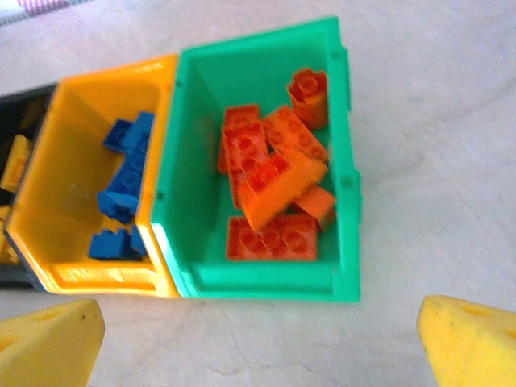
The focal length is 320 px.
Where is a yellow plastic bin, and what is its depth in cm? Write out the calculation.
Position in the image: (54, 219)
Edges: (91, 73), (91, 292)
Apparent size = 292 − 73 = 219 px
Actual size ≈ 18.0 cm
Depth = focal length × actual size ÷ apparent size = 320 × 18.0 ÷ 219 = 26.3 cm
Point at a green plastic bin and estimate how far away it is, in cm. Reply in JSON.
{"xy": [244, 70], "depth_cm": 24.6}
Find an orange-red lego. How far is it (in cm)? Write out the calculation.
Position in the image: (289, 238)
Edges: (227, 237), (316, 237)
Apparent size = 316 − 227 = 89 px
Actual size ≈ 6.4 cm
Depth = focal length × actual size ÷ apparent size = 320 × 6.4 ÷ 89 = 23.0 cm
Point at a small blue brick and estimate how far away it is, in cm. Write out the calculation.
Position in the image: (115, 137)
Edges: (112, 149), (122, 119)
Apparent size = √((122 − 112)² + (149 − 119)²) = 32 px
Actual size ≈ 3.1 cm
Depth = focal length × actual size ÷ apparent size = 320 × 3.1 ÷ 32 = 31.0 cm
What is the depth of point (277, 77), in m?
0.25
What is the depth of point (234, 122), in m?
0.28
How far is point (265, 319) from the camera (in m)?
0.23
